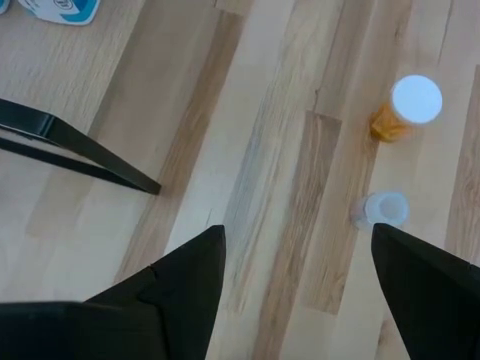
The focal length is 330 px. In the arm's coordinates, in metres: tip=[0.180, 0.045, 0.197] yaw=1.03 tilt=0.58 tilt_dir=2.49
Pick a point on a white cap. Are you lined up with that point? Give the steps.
White cap: at (416, 96)
Going straight down, the gripper lands at: (264, 251)
Offset right in the image: about 0.128 m
Offset up in the image: about 0.132 m
Image right, in the arm's axes = (cos(yaw), sin(yaw)) = (cos(1.03), sin(1.03)) = (0.515, 0.857)
Image up, in the arm's axes = (-sin(yaw), cos(yaw)) = (-0.857, 0.515)
Move = offset right * image right + offset up * image up = 0.128 * (0.515, 0.857) + 0.132 * (-0.857, 0.515) = (-0.047, 0.178) m
New position = tip + move = (0.180, 0.045) + (-0.047, 0.178) = (0.133, 0.223) m
Distance to move = sqrt((-0.047)^2 + 0.178^2) = 0.184 m
Lined up (within 0.02 m)? 0.184 >= 0.02, so no
